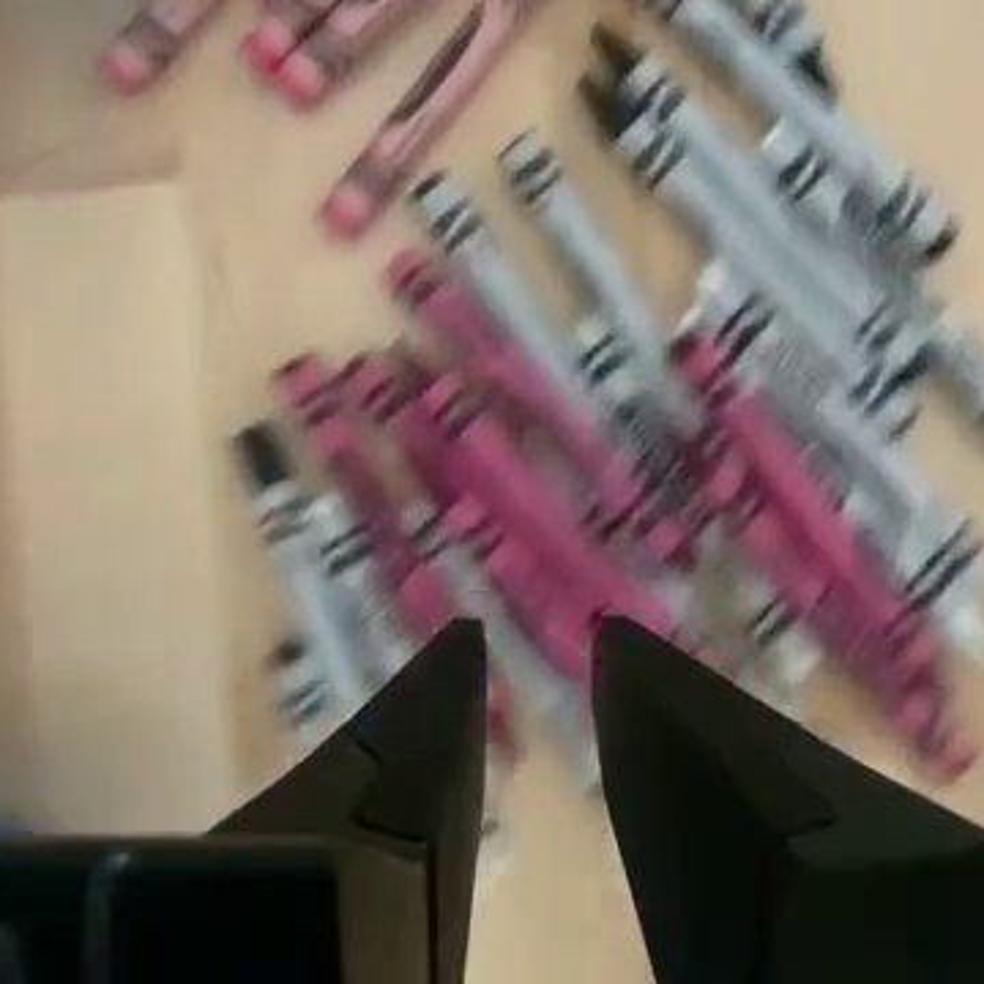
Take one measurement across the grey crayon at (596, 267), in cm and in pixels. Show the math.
Real span ≈ 6.4 cm
Endpoints: (514, 143), (699, 421)
Apparent span = √((699 − 514)² + (421 − 143)²) = 334 px
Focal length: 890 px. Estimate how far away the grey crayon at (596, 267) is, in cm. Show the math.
Depth = focal length × real span / apparent span = 890 × 6.4 / 334 = 17.1 cm
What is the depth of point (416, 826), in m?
0.061
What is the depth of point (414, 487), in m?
0.173
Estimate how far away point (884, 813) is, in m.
0.061
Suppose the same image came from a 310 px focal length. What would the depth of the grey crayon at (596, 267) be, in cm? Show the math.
Depth = focal length × real span / apparent span = 310 × 6.4 / 334 = 5.9 cm
